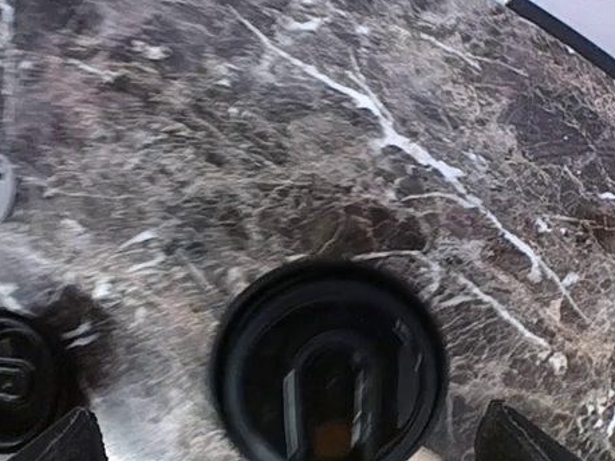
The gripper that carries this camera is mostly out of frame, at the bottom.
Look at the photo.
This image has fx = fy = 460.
Please say distance from gripper finger tip until the black lid seen at 327,367. Roughly is fine.
2 inches
